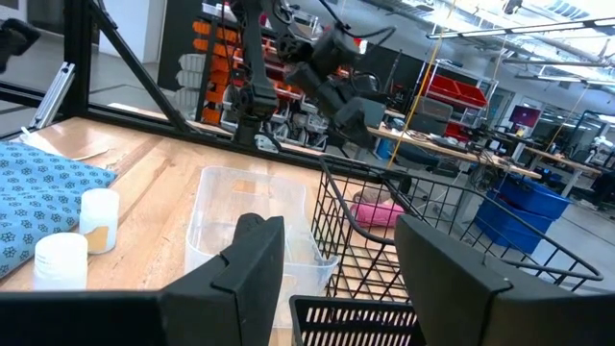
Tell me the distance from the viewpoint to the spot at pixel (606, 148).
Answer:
It's 4.19 m away.
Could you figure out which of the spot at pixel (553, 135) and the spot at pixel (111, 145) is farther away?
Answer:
That would be the spot at pixel (553, 135).
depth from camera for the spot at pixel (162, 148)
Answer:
Roughly 0.65 m from the viewpoint.
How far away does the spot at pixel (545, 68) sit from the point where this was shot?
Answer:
That's 4.56 m.
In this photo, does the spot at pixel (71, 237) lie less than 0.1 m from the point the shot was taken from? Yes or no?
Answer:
no
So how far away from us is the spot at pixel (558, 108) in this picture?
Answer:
Estimated at 4.65 m.
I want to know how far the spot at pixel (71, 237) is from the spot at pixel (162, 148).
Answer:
Best guess: 0.43 m.
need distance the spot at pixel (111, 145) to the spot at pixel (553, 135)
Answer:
About 5.45 m, straight-line.
